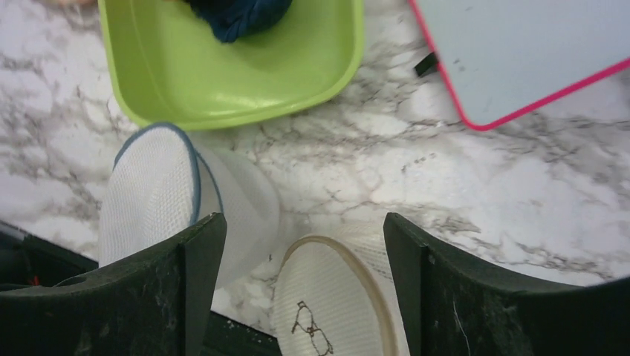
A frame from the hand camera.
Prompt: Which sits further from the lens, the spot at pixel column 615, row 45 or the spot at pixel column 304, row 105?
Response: The spot at pixel column 304, row 105.

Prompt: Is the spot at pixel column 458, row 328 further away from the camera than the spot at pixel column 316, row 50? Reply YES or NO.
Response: NO.

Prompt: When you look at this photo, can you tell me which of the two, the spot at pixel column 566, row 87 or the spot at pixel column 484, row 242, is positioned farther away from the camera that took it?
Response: The spot at pixel column 484, row 242.

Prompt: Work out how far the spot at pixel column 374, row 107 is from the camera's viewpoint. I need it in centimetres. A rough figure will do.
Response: 38cm.

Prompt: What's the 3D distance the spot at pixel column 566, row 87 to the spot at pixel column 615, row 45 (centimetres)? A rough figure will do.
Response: 4cm.

